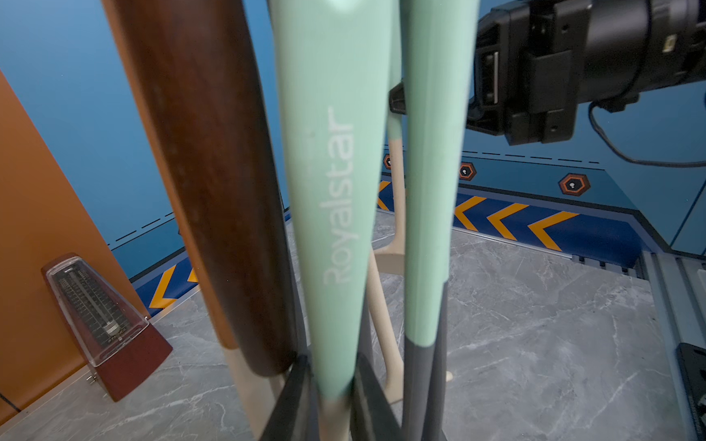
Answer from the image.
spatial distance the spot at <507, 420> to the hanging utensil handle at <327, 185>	41.1 centimetres
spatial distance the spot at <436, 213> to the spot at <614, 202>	66.6 centimetres
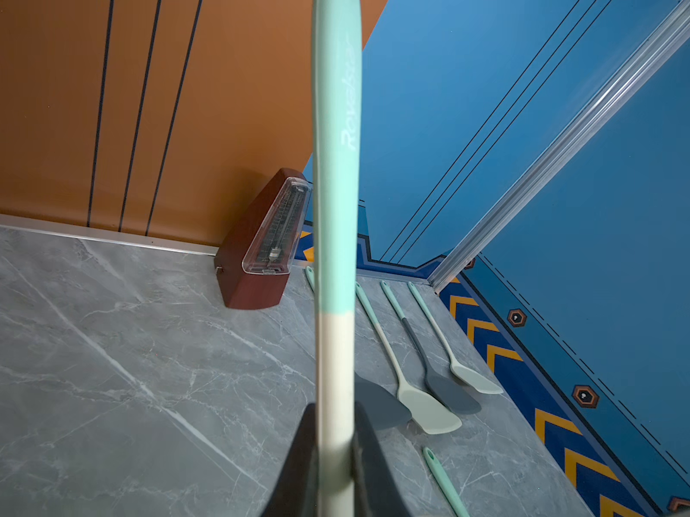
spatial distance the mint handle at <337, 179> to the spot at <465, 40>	54.2 centimetres
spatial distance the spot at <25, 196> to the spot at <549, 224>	99.7 centimetres
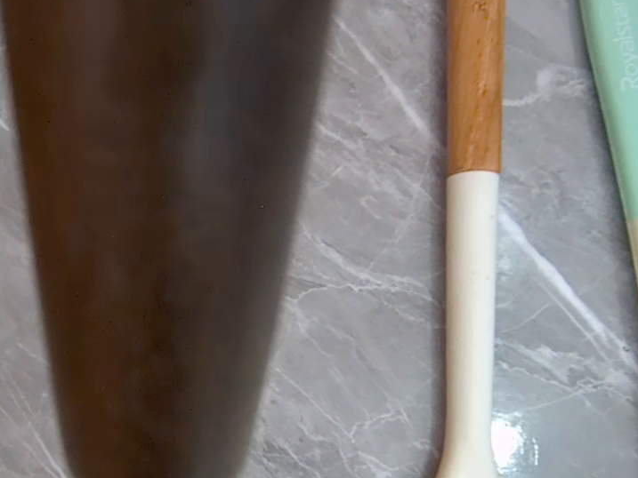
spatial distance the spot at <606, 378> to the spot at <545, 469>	3.8 centimetres
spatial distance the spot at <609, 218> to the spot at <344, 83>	11.1 centimetres
